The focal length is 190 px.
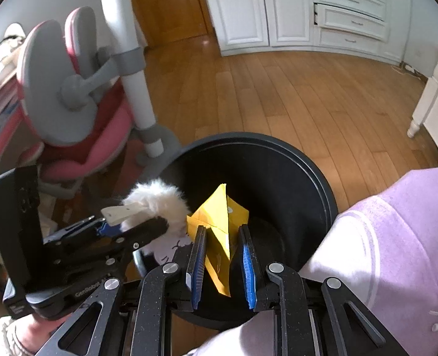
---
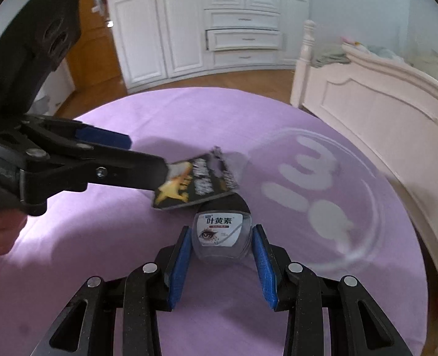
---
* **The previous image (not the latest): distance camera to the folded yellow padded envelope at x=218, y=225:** 11.3 cm
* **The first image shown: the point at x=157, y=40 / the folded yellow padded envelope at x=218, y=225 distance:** 300.7 cm
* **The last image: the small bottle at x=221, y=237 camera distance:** 11.2 cm
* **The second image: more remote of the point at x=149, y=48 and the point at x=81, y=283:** the point at x=149, y=48
